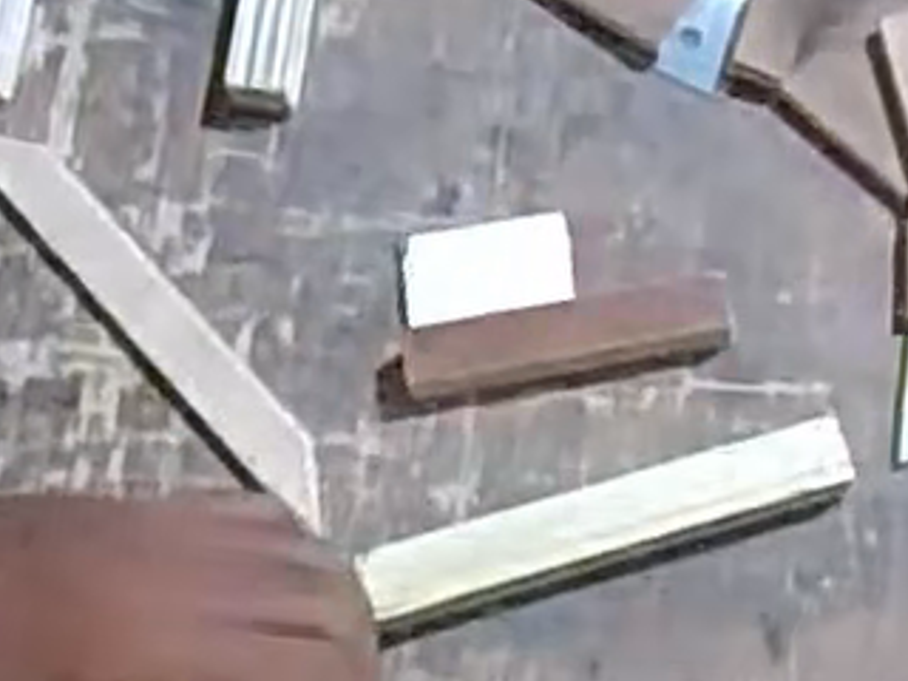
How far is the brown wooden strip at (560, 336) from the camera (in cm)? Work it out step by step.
Edges: (388, 371), (729, 312)
Physical span ≈ 9.5 cm
Span in pixels = √((729 − 388)² + (371 − 312)²) = 346 px
Focal length ≈ 1940 px
Depth = focal length × physical span ÷ span in pixels = 1940 × 9.5 ÷ 346 = 53.3 cm
